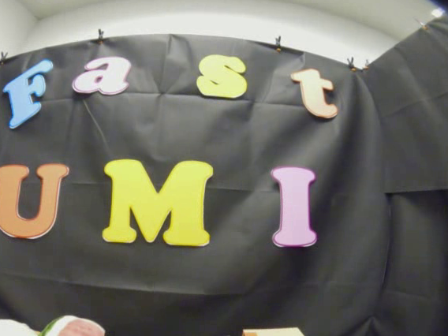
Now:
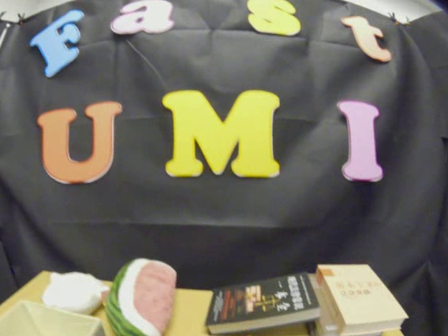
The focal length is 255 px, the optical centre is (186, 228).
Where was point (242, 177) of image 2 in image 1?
[173, 245]
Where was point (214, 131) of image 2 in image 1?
[149, 200]
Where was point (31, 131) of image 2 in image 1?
out of view
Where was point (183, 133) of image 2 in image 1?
[120, 201]
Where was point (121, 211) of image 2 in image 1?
[58, 270]
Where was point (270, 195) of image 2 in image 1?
[199, 263]
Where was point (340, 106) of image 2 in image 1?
[274, 173]
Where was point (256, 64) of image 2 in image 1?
[197, 131]
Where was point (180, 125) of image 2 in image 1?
[118, 193]
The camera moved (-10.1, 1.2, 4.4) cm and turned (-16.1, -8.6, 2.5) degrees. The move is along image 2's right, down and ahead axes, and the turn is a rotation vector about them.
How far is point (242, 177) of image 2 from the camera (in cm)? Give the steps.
Same point in image 1: (173, 245)
Lens distortion: too large to triangulate
Estimated depth: about 76.2 cm
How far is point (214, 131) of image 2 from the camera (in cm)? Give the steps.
Same point in image 1: (149, 200)
Lens distortion: too large to triangulate
Estimated depth: about 72.9 cm
